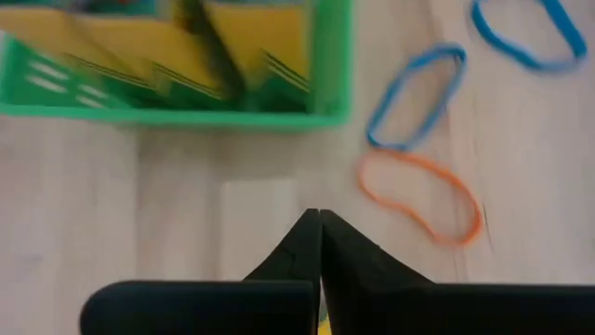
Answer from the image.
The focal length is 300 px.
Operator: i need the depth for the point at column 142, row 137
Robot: Along the camera's viewing axis, the point at column 142, row 137 is 18.1 centimeters out.
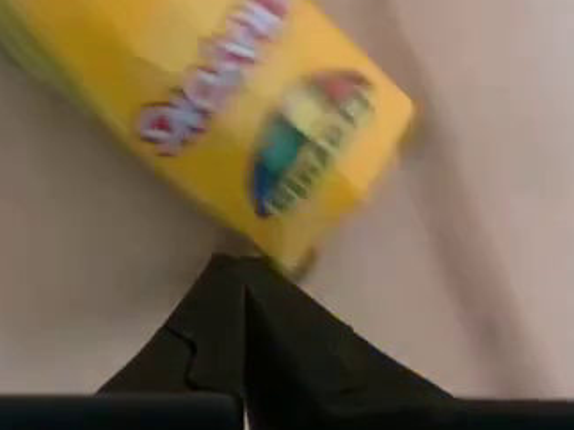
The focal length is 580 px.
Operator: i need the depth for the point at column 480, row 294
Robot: Along the camera's viewing axis, the point at column 480, row 294 is 13.4 centimeters out.
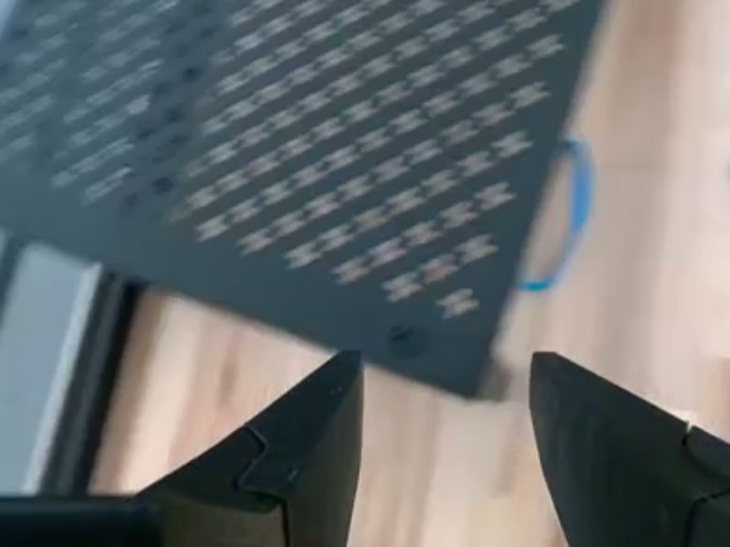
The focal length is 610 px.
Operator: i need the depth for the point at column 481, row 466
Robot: Along the camera's viewing axis, the point at column 481, row 466 is 27.8 centimeters out.
